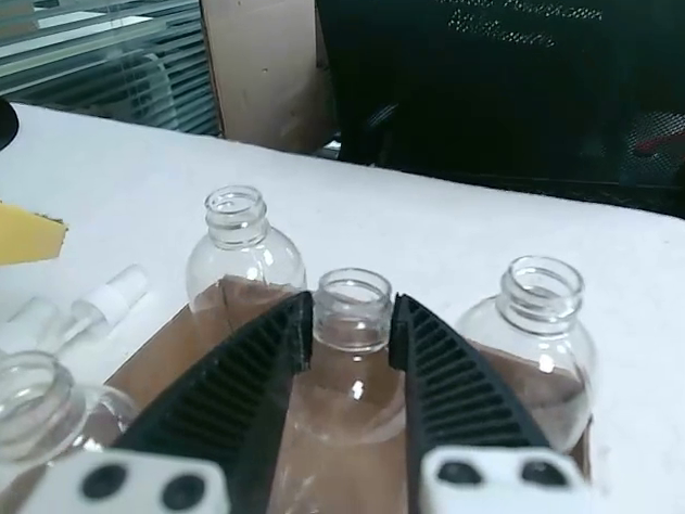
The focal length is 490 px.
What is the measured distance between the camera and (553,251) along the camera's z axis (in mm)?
350

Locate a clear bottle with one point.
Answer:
(353, 305)

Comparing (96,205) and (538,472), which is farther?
(96,205)

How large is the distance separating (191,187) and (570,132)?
1.170 ft

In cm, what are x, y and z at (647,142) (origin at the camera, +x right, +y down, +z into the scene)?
(27.9, -10.5, 45.5)

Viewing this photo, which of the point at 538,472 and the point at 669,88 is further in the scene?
the point at 669,88

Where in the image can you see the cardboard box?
[156,360]

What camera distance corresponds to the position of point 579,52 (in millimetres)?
436

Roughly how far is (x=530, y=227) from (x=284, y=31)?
2.381 feet

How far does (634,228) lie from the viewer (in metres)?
0.37

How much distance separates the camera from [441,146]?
526mm

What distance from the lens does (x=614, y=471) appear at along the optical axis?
21.3cm

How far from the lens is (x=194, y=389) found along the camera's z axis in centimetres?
9.6

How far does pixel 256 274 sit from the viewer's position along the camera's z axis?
0.15 m

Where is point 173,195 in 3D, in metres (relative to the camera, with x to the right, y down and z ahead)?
(-0.142, -0.051, 0.410)

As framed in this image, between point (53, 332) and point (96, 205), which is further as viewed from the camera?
point (96, 205)

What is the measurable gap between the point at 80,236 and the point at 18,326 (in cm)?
11.4

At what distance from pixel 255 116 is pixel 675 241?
753mm

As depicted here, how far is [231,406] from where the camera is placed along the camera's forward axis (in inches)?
3.80
